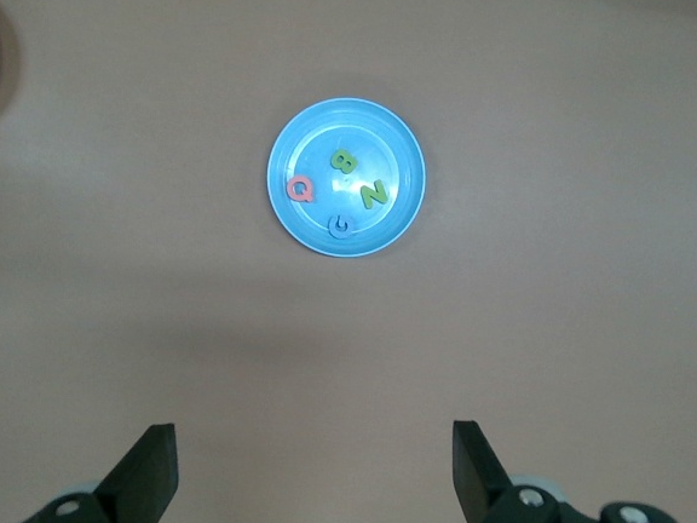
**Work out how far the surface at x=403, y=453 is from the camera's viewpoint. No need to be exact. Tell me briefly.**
63 centimetres from the camera.

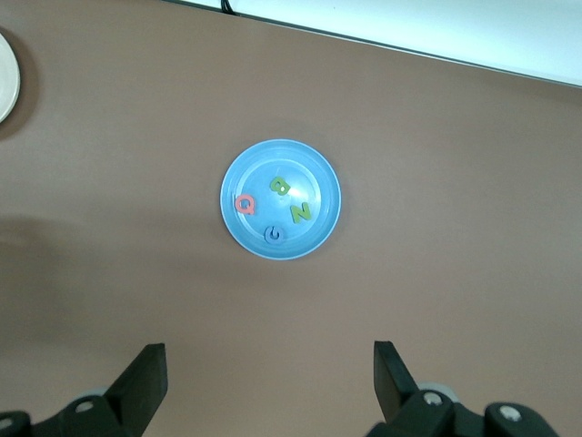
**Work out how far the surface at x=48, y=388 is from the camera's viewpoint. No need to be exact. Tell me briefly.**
60 centimetres from the camera.

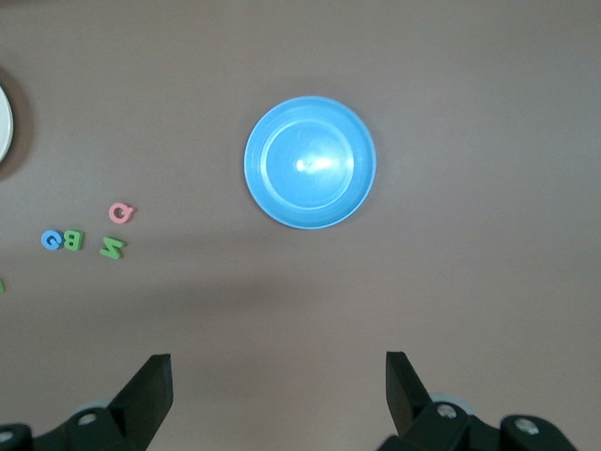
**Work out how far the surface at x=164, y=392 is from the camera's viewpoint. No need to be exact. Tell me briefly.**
14 centimetres from the camera.

